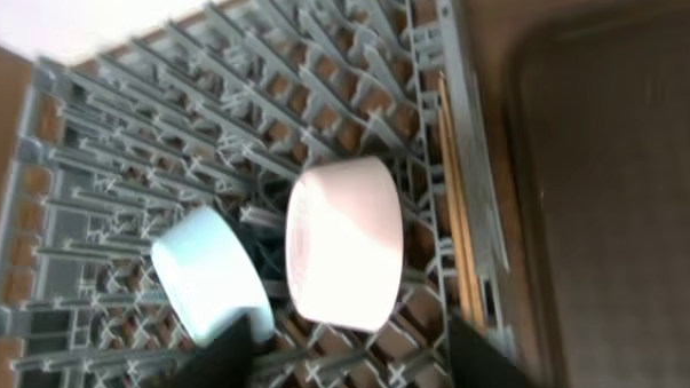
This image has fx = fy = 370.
What's the z-distance of the blue bowl at (211, 276) from the camera? No need to be exact.
25 cm.

Tell me the distance from the camera to point (8, 229). No need to be exact.
40 cm.

How far off is the blue bowl at (211, 276) from the white bowl at (342, 243)? No need to be exact.
11 cm.

Which is nearer to us in this shot, the white bowl at (342, 243) or point (485, 90)?
The white bowl at (342, 243).

From this vantage point, how far off is point (534, 150)? No need to be exact.
28 cm.

How do point (79, 134) and point (531, 349) compare, which is closer to the camera?
Point (531, 349).

From the camera, how far is point (89, 277)? No need to be exact.
44 cm.

Straight-line distance, point (8, 229) to point (485, 90)? No need to be exact.
51 cm.

